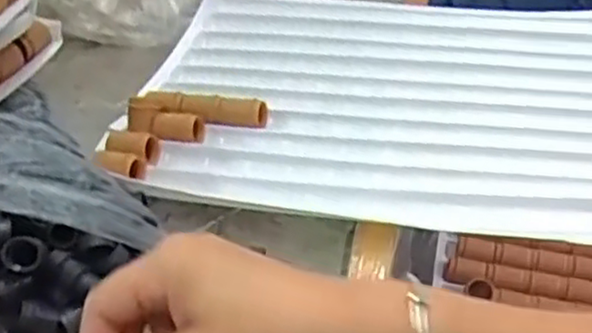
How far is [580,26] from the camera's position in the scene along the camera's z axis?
0.667m

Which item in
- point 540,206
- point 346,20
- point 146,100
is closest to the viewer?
point 540,206

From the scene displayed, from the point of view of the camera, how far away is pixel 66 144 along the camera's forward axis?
52.6 centimetres

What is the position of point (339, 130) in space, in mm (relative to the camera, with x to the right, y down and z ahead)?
(36, -29, 596)

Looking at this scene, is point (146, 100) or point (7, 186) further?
point (146, 100)

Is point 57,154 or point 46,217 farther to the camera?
point 57,154

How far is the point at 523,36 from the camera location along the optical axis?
0.668 m

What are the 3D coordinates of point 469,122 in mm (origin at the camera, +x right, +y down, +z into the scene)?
(140, -36, 578)

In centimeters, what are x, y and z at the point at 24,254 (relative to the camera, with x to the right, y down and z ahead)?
(-15.7, 5.1, 44.0)

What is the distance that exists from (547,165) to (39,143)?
0.356 metres

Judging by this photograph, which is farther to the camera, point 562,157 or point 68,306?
point 562,157

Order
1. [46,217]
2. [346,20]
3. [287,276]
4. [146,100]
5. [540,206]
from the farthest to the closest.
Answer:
[346,20] > [146,100] > [540,206] > [46,217] > [287,276]

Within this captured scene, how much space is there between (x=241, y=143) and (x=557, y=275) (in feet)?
1.019

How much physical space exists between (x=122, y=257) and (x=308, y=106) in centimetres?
22.9

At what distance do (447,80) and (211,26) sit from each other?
247 mm

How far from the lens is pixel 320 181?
1.772 ft

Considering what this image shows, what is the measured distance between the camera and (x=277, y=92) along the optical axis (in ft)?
2.112

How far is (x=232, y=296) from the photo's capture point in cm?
30.4

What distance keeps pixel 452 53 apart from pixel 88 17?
0.339 meters

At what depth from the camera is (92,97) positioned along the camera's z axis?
673 mm

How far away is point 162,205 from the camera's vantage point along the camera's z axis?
0.553 m

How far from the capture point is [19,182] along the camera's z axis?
1.512ft

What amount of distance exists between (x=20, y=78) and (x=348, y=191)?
0.811 ft
